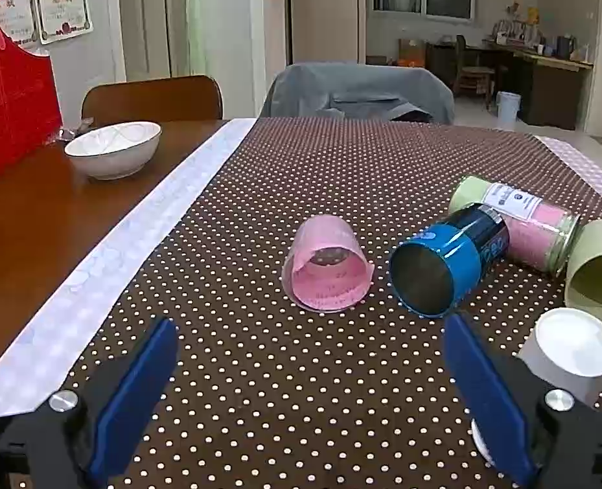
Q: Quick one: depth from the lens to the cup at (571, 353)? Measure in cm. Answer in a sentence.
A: The cup at (571, 353) has a depth from the camera of 16.2 cm.
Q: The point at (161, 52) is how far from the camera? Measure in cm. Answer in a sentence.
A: From where the picture was taken, the point at (161, 52) is about 210.5 cm away.
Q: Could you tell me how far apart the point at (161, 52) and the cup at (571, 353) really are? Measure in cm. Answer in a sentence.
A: The distance from the point at (161, 52) to the cup at (571, 353) is 248.9 cm.
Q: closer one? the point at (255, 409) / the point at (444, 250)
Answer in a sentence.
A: The nearer to the camera, of the point at (255, 409) and the point at (444, 250), is the point at (255, 409).
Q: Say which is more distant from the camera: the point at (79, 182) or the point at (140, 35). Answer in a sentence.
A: Measured from the camera, the farther of the point at (79, 182) and the point at (140, 35) is the point at (140, 35).
